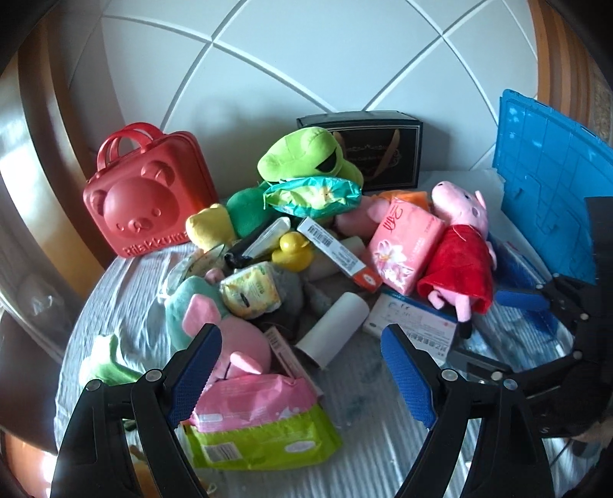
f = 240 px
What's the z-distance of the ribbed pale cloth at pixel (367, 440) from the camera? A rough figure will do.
It's roughly 20 cm from the lens.
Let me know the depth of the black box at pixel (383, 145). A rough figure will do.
That's 45 cm.
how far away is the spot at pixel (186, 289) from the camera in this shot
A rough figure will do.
The depth is 28 cm.
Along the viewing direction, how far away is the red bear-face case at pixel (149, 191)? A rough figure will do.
The red bear-face case at pixel (149, 191) sits about 37 cm away.
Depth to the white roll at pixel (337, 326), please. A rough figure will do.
Looks like 27 cm.
